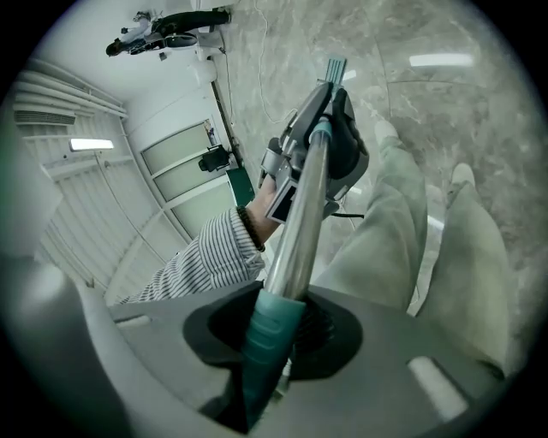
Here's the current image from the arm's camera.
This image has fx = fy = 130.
Say the depth of the spot at pixel column 333, row 246. No need to be exact. -> About 1.2m.
What depth would a depth sensor at the camera report for the spot at pixel column 241, row 174? No need to be exact. -> About 3.3m.
The spot at pixel column 241, row 156 from the spot at pixel column 220, row 189, distance? No need to be exact. -> About 1.2m.
